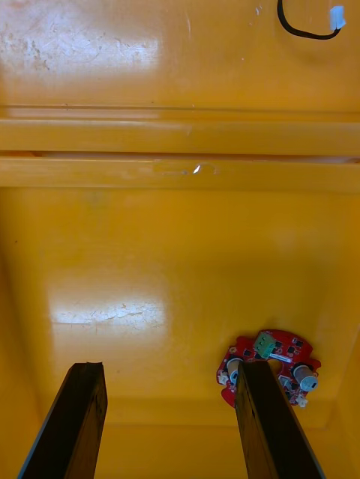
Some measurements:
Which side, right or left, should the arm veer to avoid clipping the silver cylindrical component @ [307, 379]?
left

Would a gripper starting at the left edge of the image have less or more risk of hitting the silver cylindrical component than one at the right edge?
less

